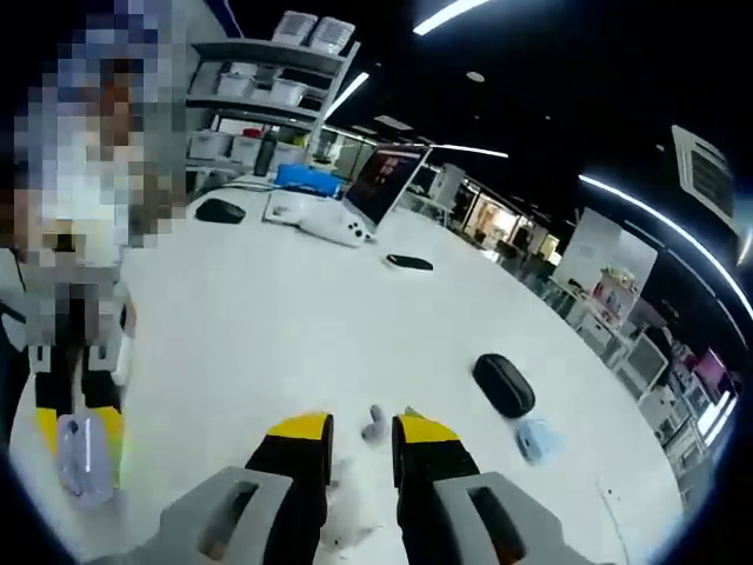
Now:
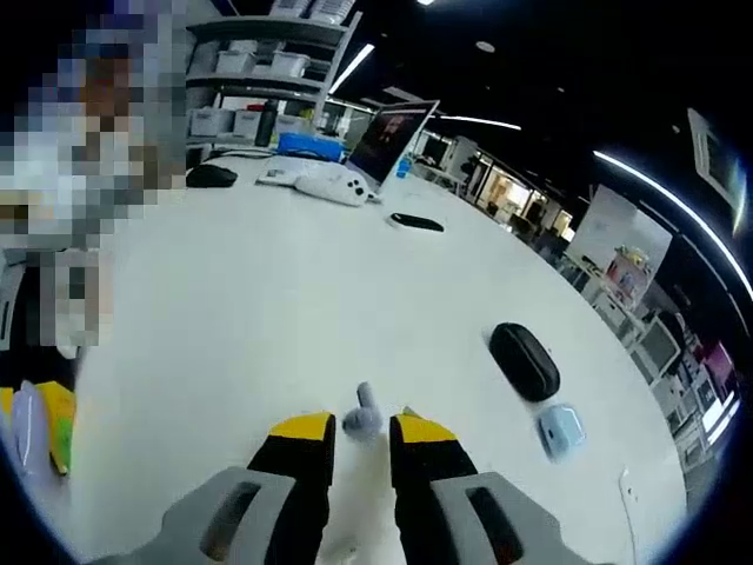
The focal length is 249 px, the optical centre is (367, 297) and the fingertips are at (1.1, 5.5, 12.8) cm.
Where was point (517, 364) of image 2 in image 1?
[496, 388]
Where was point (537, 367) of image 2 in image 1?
[514, 390]
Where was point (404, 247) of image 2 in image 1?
[396, 286]
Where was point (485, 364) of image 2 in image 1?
[469, 389]
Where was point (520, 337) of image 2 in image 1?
[500, 365]
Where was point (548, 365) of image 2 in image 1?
[524, 387]
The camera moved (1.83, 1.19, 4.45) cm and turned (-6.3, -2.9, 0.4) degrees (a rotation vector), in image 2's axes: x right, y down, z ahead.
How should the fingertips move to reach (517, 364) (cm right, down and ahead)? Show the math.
In image 1: (496, 388)
Lens distortion: too large to triangulate
Depth ≈ 18.8 cm
Right of the camera ≈ 13.4 cm
Down from the camera ≈ 6.0 cm
From the fingertips = (right, down, depth) - fingertips = (13.4, 6.0, 18.8) - (1.1, 5.5, 12.8) = (12.3, 0.5, 6.0) cm
Between the fingers? no
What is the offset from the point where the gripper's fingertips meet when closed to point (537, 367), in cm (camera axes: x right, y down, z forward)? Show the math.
In image 1: (514, 390)
Lens distortion: too large to triangulate
Depth ≈ 17.5 cm
Right of the camera ≈ 14.9 cm
Down from the camera ≈ 6.2 cm
From the fingertips = (right, down, depth) - fingertips = (14.9, 6.2, 17.5) - (1.1, 5.5, 12.8) = (13.8, 0.7, 4.7) cm
Between the fingers? no
